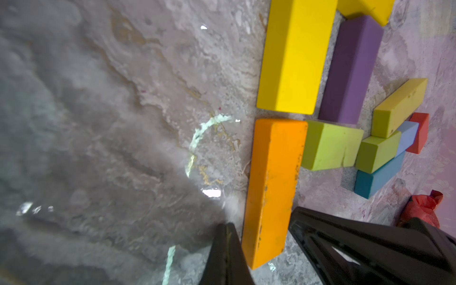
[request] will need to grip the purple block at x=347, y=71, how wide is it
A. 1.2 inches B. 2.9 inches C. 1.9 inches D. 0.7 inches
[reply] A
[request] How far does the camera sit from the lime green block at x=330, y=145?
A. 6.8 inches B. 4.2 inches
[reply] B
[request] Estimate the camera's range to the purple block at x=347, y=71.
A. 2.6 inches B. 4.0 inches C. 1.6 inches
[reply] B
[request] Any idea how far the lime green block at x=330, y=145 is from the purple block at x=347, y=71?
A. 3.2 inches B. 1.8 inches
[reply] B
